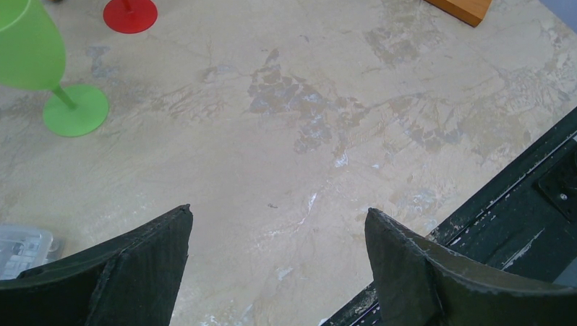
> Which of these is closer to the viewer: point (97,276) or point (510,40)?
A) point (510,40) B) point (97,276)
B
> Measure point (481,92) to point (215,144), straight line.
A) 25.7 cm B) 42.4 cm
B
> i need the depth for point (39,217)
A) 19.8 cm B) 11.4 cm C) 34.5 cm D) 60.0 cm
C
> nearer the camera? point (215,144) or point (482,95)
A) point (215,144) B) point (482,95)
A
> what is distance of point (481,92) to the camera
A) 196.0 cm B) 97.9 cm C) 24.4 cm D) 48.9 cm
D
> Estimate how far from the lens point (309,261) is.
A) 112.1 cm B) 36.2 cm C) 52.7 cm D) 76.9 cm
B
